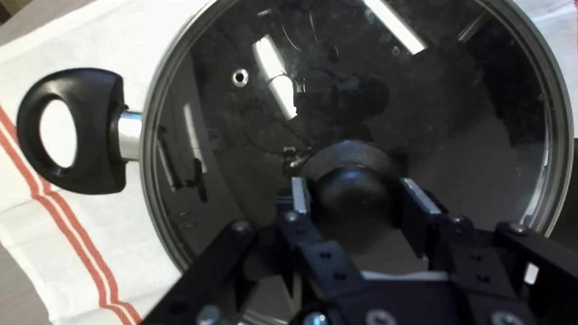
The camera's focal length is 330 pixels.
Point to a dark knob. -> x=354, y=187
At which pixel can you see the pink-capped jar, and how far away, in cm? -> I don't see any pink-capped jar in this image.
